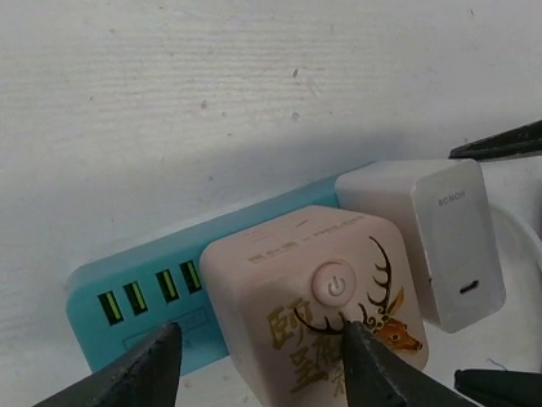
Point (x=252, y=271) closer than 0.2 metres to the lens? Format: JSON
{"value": true}

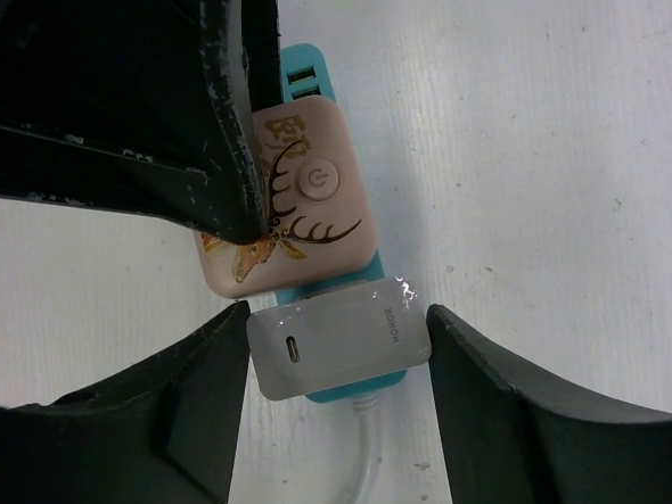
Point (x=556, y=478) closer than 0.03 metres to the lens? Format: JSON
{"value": false}

